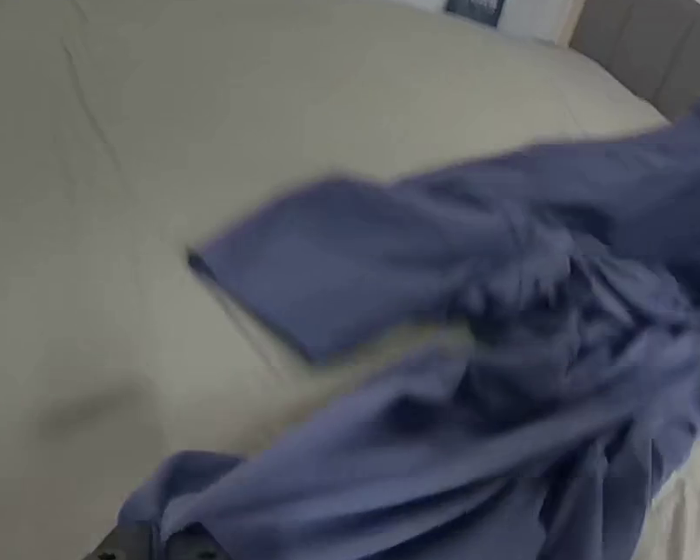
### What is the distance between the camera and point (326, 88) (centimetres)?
The depth is 61.0 cm.

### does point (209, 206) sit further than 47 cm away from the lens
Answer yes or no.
No

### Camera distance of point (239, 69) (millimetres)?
Roughly 597 mm from the viewpoint.

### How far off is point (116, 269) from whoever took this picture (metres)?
The depth is 0.295 m.

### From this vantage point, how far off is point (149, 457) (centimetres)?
It's 21.9 cm away.

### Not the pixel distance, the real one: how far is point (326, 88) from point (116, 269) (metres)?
About 0.414 m, straight-line.

